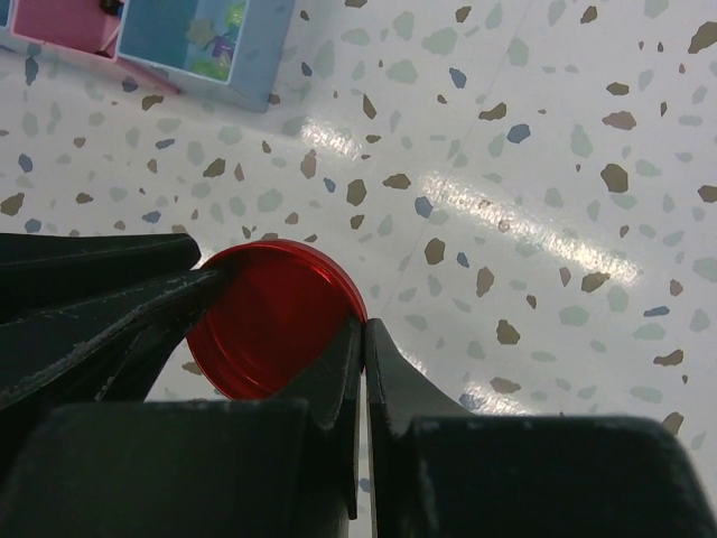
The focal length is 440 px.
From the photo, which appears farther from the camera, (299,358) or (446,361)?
(446,361)

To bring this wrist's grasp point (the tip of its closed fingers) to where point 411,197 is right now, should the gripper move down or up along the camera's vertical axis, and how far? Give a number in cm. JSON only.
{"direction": "up", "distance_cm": 7.4}

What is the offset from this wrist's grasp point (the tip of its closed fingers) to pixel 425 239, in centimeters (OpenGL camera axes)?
(4.3, 4.4, -16.7)

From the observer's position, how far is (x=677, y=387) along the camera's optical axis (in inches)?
11.79

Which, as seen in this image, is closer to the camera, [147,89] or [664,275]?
[664,275]

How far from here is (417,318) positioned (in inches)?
12.67

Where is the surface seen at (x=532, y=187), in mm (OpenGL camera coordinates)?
(114, 61, -302)

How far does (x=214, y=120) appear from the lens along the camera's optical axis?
0.331 m

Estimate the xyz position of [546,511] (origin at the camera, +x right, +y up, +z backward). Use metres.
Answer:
(0.012, -0.016, -0.030)

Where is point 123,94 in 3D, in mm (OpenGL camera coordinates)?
(-190, 141, -340)

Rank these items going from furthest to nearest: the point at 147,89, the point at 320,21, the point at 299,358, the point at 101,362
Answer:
the point at 147,89, the point at 320,21, the point at 299,358, the point at 101,362

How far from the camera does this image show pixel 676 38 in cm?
28.2

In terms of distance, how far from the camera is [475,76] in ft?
0.990

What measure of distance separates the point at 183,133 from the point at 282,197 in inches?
3.68

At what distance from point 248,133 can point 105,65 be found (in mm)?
102

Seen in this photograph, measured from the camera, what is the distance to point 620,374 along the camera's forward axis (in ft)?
0.998

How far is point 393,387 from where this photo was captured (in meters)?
0.089

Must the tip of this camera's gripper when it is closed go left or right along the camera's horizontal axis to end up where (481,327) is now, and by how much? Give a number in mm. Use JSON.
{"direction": "right", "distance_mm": 83}

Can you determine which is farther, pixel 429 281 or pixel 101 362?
pixel 429 281

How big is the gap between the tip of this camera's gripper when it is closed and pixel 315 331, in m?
0.017

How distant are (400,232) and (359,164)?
58 mm

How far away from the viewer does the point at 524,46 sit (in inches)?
11.63

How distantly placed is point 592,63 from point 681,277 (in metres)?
0.155

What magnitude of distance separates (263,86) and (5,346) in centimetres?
26.7

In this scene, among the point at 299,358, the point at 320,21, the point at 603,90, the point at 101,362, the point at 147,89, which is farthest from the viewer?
the point at 147,89

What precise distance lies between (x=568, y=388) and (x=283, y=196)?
9.75 inches

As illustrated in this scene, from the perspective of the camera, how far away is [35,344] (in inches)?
3.38
